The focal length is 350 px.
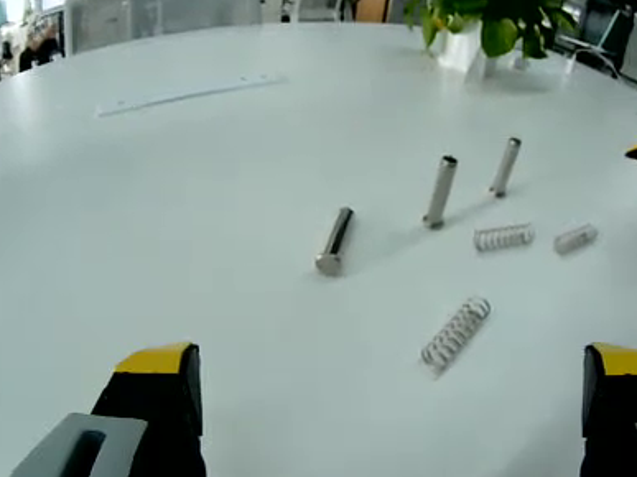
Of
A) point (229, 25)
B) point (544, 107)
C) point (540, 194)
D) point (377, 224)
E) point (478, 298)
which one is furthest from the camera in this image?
point (229, 25)

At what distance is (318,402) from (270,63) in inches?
22.96

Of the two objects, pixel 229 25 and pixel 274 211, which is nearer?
pixel 274 211

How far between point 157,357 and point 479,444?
5.70 inches

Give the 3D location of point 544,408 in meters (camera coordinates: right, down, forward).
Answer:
(0.115, 0.098, 0.143)

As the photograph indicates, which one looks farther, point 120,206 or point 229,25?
point 229,25

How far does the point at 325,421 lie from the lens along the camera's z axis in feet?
0.492

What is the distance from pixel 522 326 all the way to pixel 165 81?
57.9 cm

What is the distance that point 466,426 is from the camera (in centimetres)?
14.3

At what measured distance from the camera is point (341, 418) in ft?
0.495

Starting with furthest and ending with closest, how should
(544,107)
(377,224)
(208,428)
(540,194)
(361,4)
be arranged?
(361,4), (544,107), (540,194), (377,224), (208,428)

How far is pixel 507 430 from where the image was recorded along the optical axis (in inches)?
5.44

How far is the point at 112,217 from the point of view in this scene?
250 mm

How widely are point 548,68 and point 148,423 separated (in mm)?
1307

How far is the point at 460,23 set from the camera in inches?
22.16

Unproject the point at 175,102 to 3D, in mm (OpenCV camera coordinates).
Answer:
(-204, -176, 424)

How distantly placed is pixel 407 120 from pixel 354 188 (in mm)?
175

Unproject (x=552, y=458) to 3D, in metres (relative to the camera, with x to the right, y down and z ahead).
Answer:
(0.109, 0.118, 0.121)

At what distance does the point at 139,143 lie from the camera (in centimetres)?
33.8

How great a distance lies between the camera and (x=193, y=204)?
266mm

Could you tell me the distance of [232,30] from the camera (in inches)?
33.58

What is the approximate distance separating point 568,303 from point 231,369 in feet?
0.721

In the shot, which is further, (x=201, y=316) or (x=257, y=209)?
(x=257, y=209)
